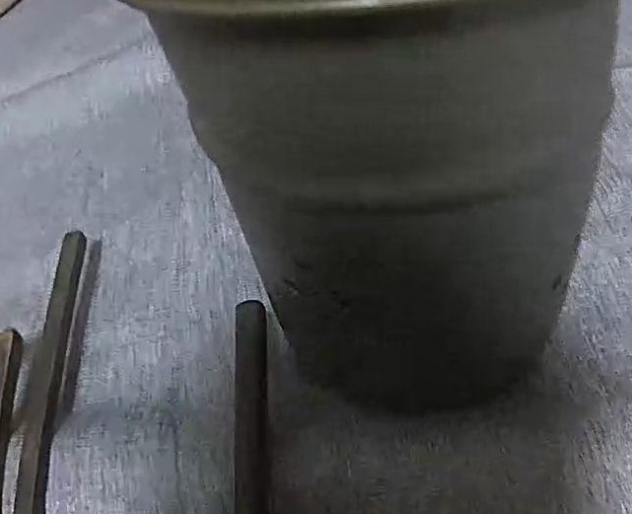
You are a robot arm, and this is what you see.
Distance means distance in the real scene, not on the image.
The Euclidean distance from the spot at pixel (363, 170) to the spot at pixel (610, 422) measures 89 mm.
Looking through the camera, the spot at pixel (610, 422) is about 123 mm away.
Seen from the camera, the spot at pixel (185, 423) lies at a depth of 142 mm.
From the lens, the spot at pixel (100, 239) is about 192 mm away.
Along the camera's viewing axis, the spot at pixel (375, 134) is 73 mm out.
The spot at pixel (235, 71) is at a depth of 71 mm.
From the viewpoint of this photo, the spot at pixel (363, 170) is 78 mm away.
